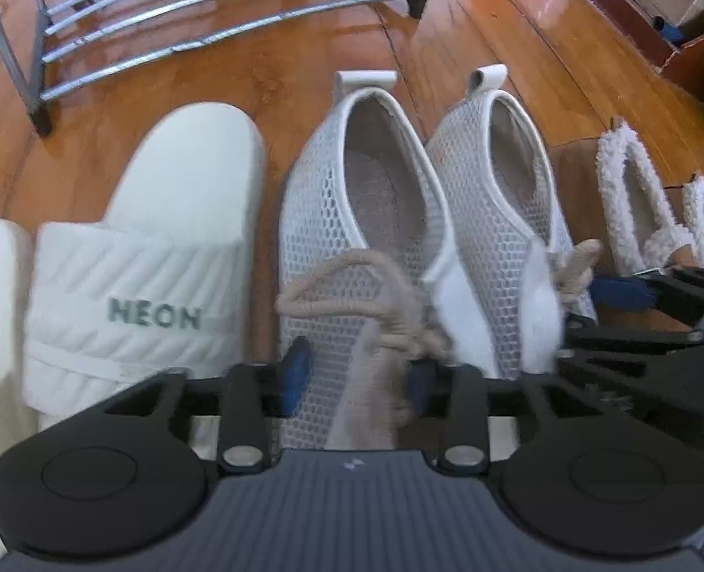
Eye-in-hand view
How far do you reckon pixel (x=266, y=313) is from pixel (x=518, y=28) (millimetres)? ~522 millimeters
Which one is farther, camera-wise: pixel (x=232, y=185) or pixel (x=258, y=445)? pixel (x=232, y=185)
Let me know the depth of pixel (x=321, y=35). (in millimetres) ~314 millimeters
What distance is pixel (x=619, y=96) from the camera at (millimetres)? ~411 millimeters
What's nearer the camera in this picture, pixel (x=460, y=431) or pixel (x=266, y=313)? pixel (x=460, y=431)
Tell me the distance from the viewpoint to pixel (x=518, y=28). (in millimetres) ~412 millimeters
Say how far pixel (x=232, y=185) is from pixel (x=258, y=445). (in millimetres) ~170 millimeters
